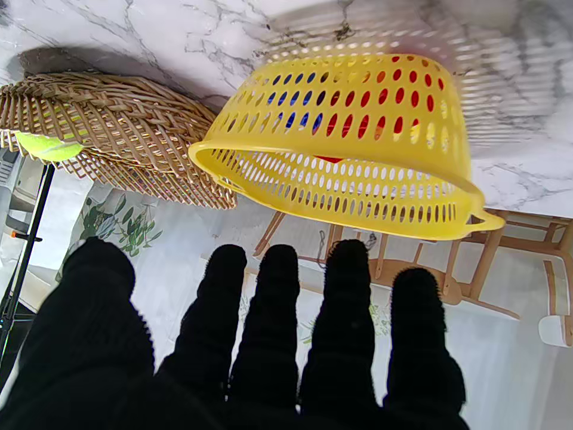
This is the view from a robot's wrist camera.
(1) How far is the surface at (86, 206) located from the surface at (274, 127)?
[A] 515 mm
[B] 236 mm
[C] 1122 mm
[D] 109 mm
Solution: [C] 1122 mm
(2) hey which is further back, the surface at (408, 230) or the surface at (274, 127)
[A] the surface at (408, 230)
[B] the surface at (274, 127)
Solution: [A] the surface at (408, 230)
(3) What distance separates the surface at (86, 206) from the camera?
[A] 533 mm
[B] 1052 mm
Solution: [B] 1052 mm
